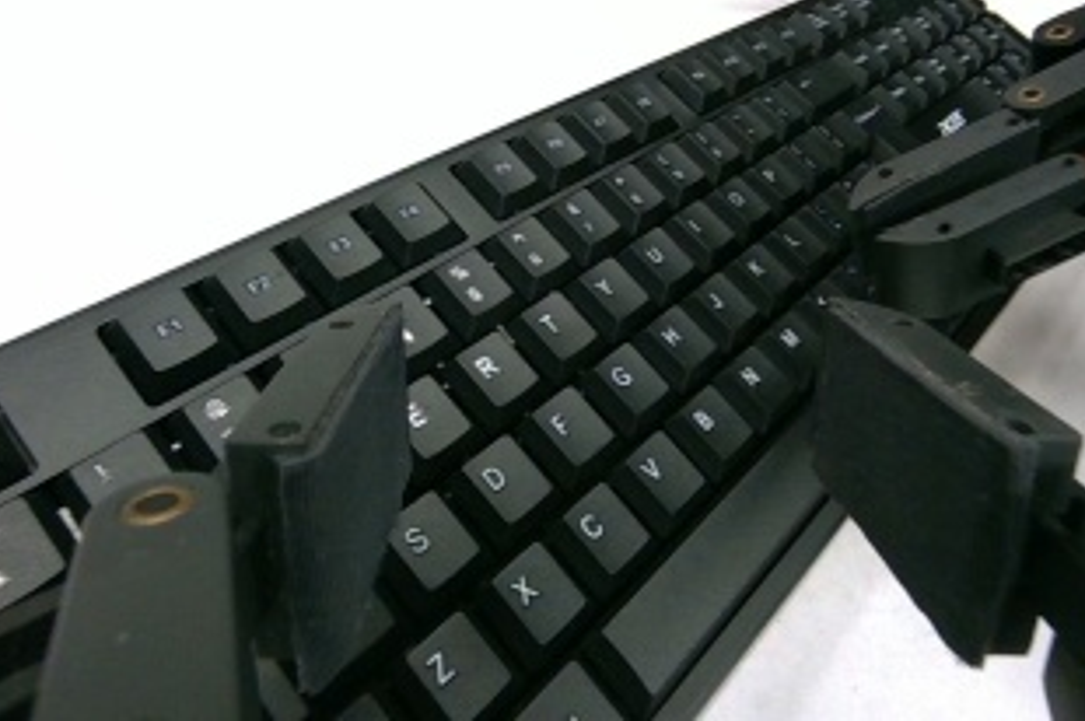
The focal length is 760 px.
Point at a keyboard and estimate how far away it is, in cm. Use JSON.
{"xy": [607, 253], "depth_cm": 19.1}
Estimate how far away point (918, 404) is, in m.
0.08
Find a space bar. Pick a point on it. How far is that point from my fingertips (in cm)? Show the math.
Where the fingertips would meet: pixel (617, 352), depth ≈ 11.4 cm
Space bar: pixel (670, 621), depth ≈ 14.2 cm
Forward = object depth − fingertip depth = 14.2 − 11.4 = 2.8 cm
Right of the fingertips ≈ 1.2 cm
Down from the fingertips ≈ 5.2 cm
Total distance = √(forward² + right² + down²) = √(2.8² + 1.2² + 5.2²) = 6.0 cm
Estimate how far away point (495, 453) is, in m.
0.15
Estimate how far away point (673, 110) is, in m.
0.23
